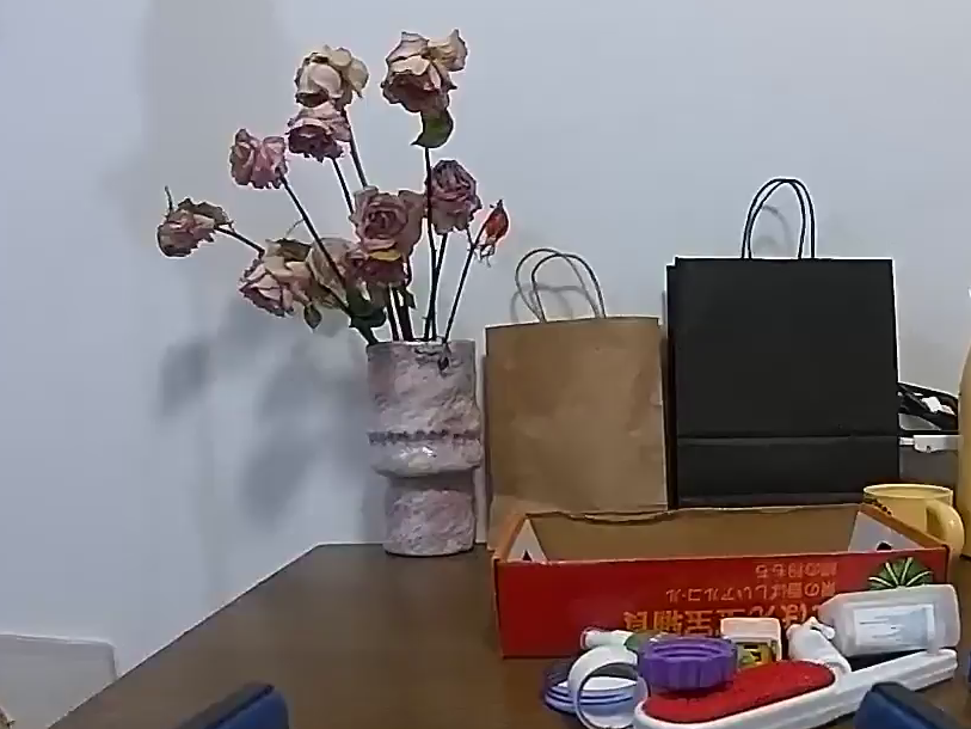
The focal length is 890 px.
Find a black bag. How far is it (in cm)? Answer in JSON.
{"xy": [780, 378], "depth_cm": 96.5}
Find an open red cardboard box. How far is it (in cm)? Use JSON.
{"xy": [717, 594], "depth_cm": 61.6}
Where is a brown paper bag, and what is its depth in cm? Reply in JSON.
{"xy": [573, 415], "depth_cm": 102.3}
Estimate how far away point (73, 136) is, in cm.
106.8
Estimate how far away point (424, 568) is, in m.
0.935
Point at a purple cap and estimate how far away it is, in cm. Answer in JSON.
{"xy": [687, 665], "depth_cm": 46.0}
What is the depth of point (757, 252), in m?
1.060
